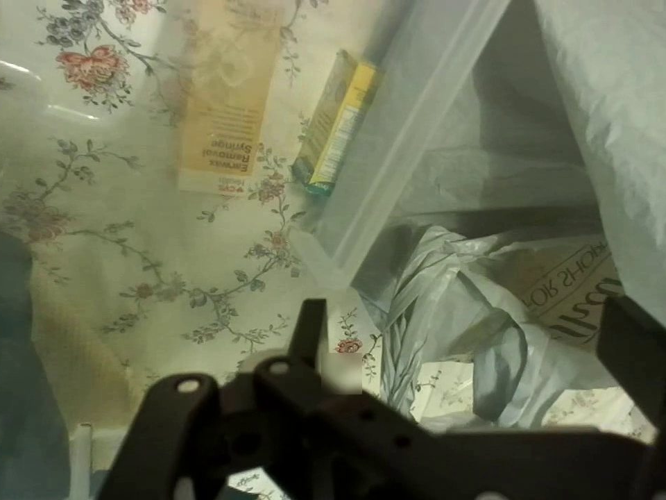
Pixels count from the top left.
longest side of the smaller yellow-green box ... 104 millimetres.
